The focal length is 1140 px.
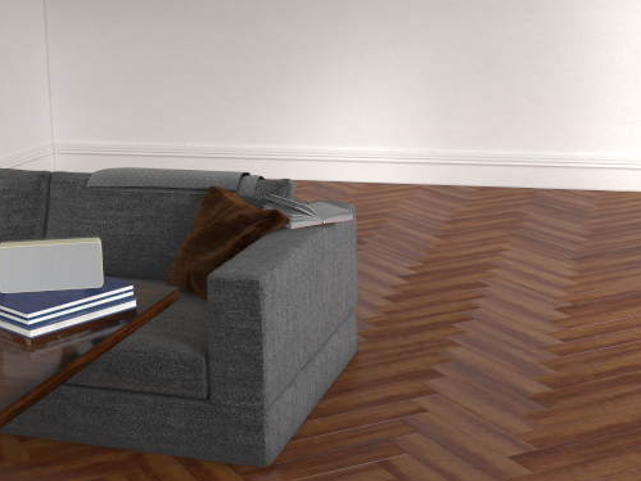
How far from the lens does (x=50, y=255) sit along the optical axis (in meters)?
2.93

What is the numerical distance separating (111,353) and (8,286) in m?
1.00

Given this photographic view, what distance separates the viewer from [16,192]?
4.88 meters

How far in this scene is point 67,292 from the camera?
293cm

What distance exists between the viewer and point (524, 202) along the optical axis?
309 inches

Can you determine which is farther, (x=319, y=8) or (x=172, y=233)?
(x=319, y=8)

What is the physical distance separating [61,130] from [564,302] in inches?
200

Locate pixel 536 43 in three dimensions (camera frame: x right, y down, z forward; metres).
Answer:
(1.50, -1.38, 8.11)

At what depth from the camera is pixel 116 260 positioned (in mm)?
4716

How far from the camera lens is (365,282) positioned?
5.98 meters

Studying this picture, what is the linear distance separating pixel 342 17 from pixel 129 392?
5065 mm

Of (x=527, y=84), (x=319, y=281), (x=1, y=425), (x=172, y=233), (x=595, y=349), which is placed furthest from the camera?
(x=527, y=84)

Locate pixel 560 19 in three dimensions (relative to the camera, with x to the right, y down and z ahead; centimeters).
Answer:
(165, -153, 803)

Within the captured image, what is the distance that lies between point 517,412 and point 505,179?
4.26 metres

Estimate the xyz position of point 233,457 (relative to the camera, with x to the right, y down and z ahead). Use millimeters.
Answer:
(-294, 720, 3836)

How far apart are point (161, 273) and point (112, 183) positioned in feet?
1.45

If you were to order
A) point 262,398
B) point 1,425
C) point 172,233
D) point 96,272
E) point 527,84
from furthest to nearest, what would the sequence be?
point 527,84 → point 172,233 → point 262,398 → point 96,272 → point 1,425

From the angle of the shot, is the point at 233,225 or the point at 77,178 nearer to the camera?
the point at 233,225

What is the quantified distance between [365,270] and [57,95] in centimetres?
409

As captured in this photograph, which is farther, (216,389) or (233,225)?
(233,225)

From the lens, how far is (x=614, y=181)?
26.8 feet

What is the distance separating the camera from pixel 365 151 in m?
8.62

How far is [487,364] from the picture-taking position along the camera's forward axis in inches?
188
